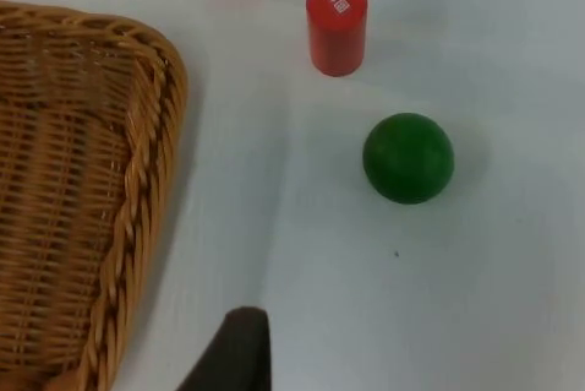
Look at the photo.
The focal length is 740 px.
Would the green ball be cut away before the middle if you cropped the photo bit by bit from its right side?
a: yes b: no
a
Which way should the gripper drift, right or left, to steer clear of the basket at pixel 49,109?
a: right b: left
a
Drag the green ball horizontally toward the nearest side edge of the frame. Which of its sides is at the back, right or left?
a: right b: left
b
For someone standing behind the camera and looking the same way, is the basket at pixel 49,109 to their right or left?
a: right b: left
b
